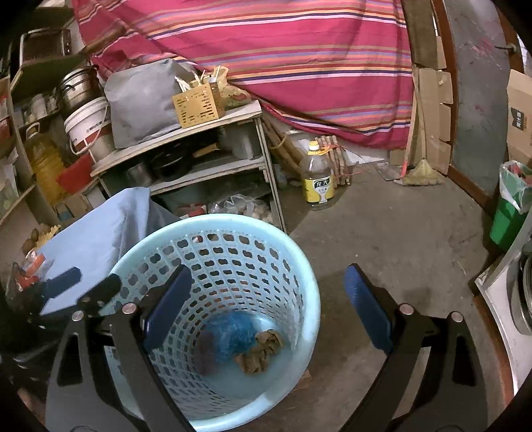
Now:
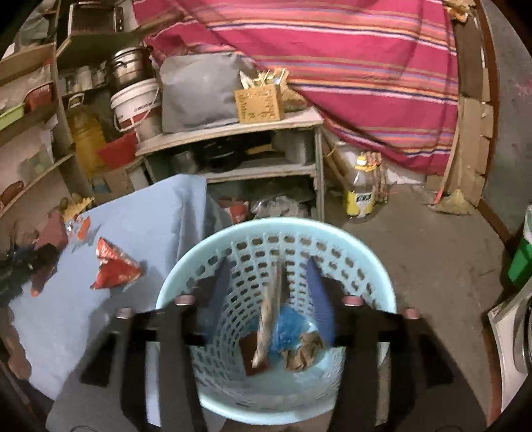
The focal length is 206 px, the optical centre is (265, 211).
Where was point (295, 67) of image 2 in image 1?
[235, 63]
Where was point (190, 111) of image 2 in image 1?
[136, 124]
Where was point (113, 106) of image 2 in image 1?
[67, 131]
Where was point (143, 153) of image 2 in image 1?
[97, 173]
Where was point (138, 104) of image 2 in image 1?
[89, 124]
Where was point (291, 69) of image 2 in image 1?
[230, 66]
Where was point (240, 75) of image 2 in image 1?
[177, 80]
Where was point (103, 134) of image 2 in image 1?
[61, 159]
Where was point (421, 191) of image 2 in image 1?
[386, 167]
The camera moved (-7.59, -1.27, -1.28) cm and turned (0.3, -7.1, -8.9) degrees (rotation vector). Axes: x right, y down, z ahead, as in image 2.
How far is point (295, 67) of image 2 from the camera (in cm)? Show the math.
Same point in image 1: (235, 63)
Lens distortion: too large to triangulate
Depth by eye ≈ 78.3 cm
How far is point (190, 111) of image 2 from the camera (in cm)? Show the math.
Same point in image 1: (136, 124)
Lens distortion: too large to triangulate
Depth by eye ≈ 75.0 cm
